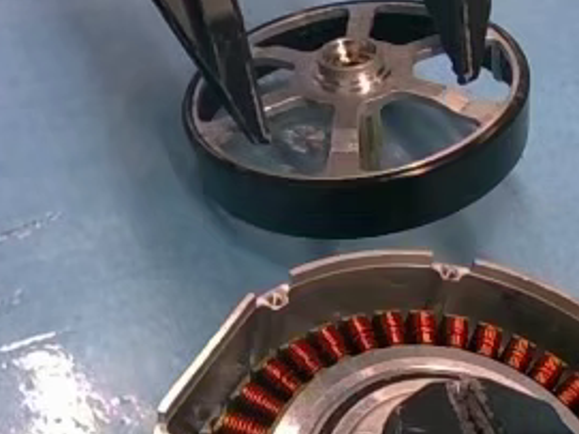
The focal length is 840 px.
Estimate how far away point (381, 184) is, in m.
0.19
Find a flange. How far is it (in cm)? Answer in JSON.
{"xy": [381, 148], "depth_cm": 21.9}
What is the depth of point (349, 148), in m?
0.21
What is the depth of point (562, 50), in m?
0.30
